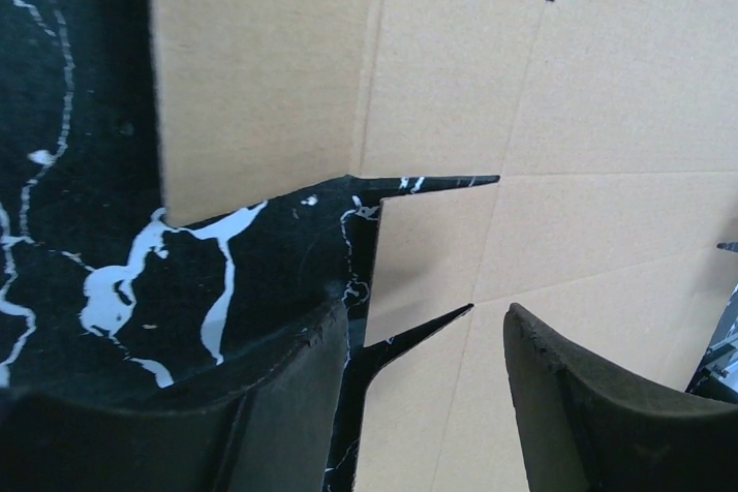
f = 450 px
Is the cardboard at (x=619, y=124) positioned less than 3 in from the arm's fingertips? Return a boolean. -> False
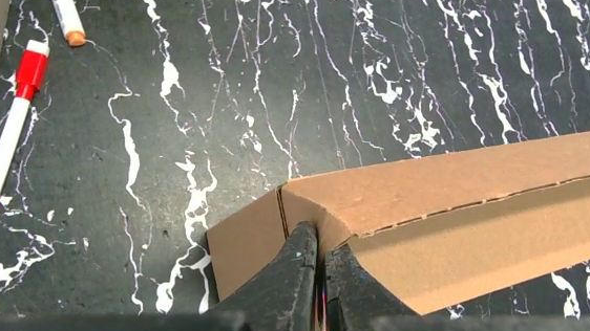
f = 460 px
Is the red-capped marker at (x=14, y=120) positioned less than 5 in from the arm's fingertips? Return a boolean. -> False
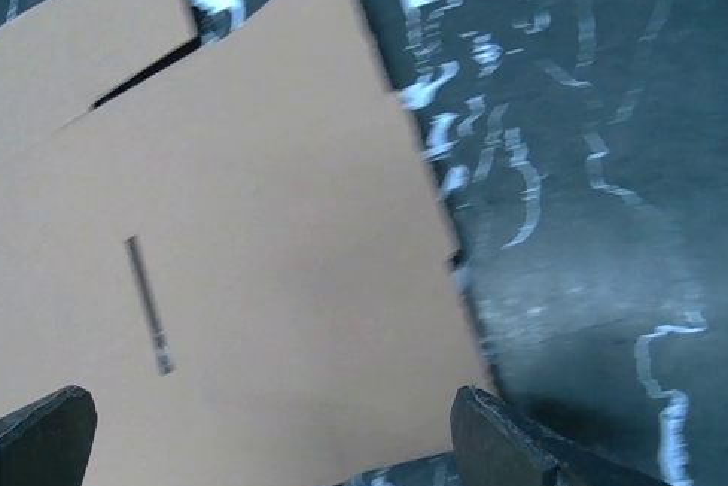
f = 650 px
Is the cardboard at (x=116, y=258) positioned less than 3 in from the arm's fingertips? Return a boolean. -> False
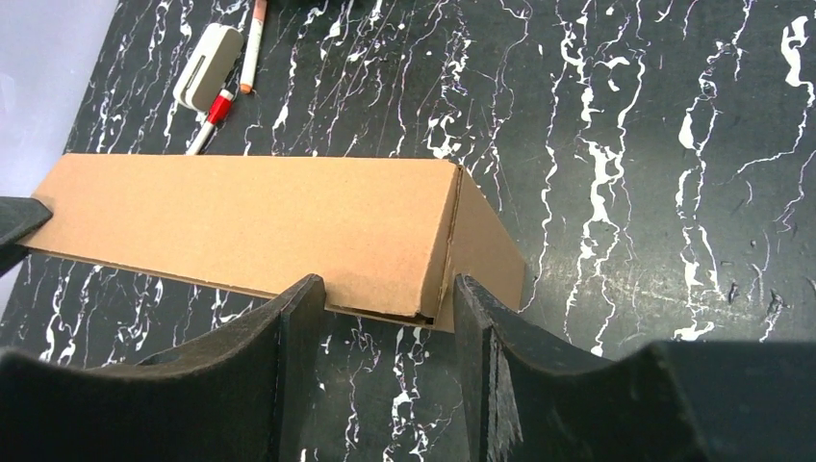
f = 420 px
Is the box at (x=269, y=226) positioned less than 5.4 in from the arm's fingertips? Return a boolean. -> True
